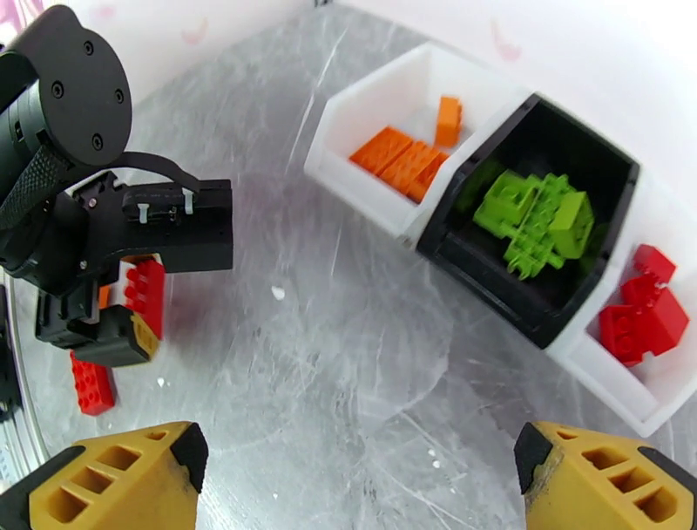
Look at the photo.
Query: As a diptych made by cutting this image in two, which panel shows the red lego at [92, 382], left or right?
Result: left
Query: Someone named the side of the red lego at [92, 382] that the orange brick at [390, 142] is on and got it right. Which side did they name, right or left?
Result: right
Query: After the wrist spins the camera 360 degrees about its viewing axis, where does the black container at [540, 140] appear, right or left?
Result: right
